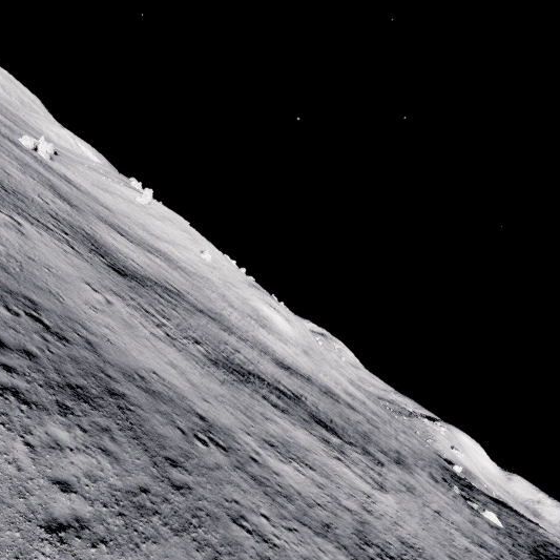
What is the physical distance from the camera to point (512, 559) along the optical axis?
40.5 meters

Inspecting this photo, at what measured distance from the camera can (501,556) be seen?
1497 inches

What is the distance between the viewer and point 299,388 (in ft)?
142

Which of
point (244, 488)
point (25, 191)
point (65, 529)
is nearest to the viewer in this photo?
point (65, 529)

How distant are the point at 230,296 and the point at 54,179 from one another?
3926 centimetres

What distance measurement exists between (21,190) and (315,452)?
3522 cm

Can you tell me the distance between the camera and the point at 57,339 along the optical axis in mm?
12625

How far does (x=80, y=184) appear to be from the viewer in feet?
223

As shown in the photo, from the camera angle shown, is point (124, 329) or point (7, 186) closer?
point (124, 329)

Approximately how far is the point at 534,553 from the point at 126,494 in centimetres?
6972

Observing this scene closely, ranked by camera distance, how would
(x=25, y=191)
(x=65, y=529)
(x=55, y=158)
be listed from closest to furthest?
(x=65, y=529), (x=25, y=191), (x=55, y=158)

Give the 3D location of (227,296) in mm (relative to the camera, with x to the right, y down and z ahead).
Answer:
(-11404, 3530, 71196)

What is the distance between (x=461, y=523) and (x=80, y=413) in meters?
44.2

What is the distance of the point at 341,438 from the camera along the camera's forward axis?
33925 mm

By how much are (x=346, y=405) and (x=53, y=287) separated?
5647cm

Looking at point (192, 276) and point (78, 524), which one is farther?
point (192, 276)

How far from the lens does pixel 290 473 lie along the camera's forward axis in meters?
17.5

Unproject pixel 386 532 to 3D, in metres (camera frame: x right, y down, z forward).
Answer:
(5.83, 14.04, 19.80)

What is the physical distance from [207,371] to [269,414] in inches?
213

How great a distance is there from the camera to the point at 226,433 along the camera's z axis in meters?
16.2

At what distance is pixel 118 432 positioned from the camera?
1055 centimetres

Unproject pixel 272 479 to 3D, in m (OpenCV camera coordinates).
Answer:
(-0.39, 8.87, 15.40)

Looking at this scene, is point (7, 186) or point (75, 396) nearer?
point (75, 396)
